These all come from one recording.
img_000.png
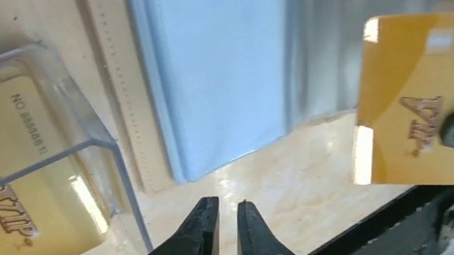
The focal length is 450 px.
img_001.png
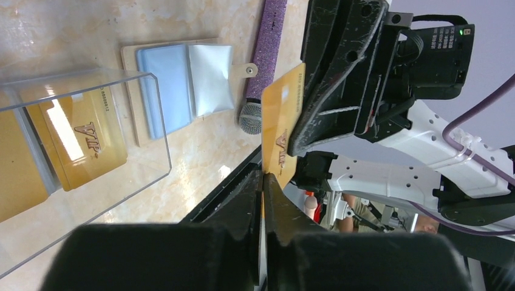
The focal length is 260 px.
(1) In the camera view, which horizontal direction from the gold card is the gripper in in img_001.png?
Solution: right
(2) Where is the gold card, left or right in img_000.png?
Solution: right
